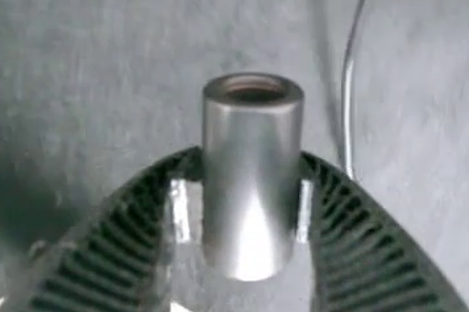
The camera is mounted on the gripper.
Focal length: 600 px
Prompt: the sleeve located at (252,179) broader than 3cm
Write 1 for yes and 0 for no.
Response: 0

Prompt: What is the maximum extent of the sleeve located at (252,179)? A rough figure will do. Reply in plain English.
Response: The actual length of the sleeve located at (252,179) is close to 4cm.

